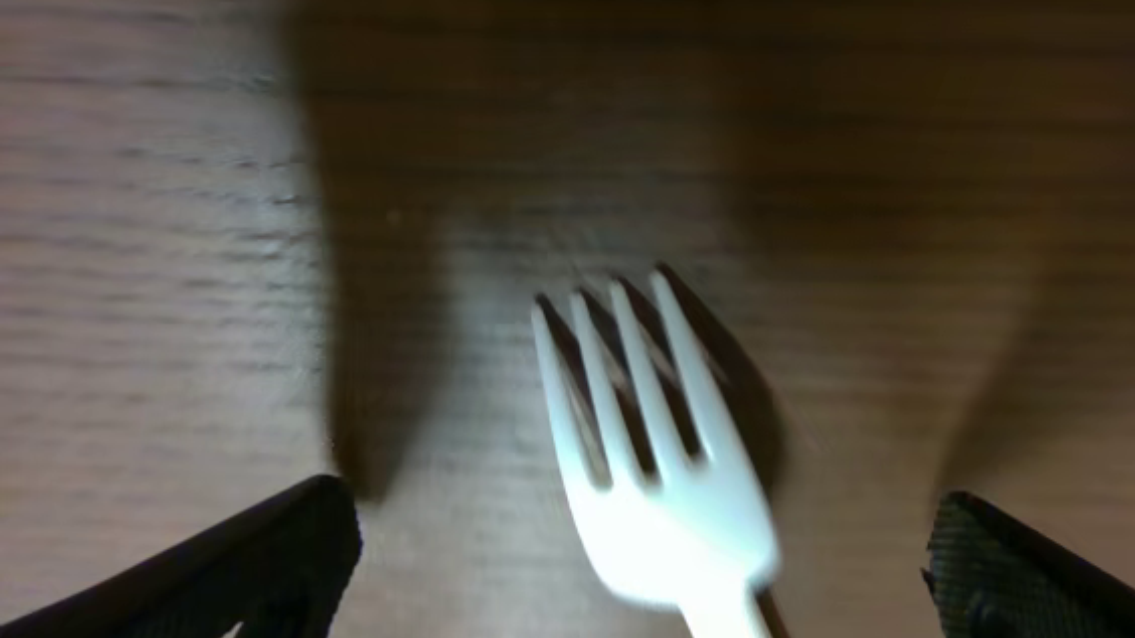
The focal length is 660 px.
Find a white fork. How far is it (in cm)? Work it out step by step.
Pixel: (677, 530)
Opposite edges: (573, 509), (746, 455)
Apparent size = √((746 − 573)² + (509 − 455)²) = 181 px
Real size ≈ 2.5 cm
Distance = focal length × real size ÷ apparent size = 660 × 2.5 ÷ 181 = 9.1 cm
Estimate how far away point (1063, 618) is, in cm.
6.7
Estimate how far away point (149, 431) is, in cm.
9.1
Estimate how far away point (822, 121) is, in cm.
6.9
